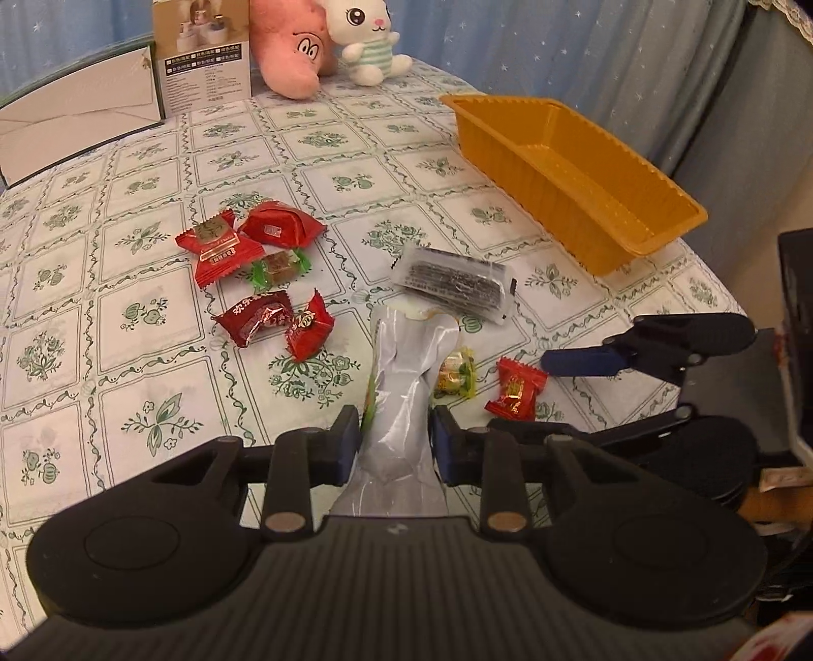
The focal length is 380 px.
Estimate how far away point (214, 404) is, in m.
0.197
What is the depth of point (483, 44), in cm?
71.9
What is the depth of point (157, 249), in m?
0.260
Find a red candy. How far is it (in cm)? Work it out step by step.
Pixel: (311, 327)
Edges: (294, 317), (325, 341)
Apparent size = √((325 − 294)² + (341 − 317)²) = 39 px
True size ≈ 2.3 cm
Distance = focal length × true size / apparent size = 380 × 2.3 / 39 = 22.4 cm
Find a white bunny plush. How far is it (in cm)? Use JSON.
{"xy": [360, 26], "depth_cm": 42.1}
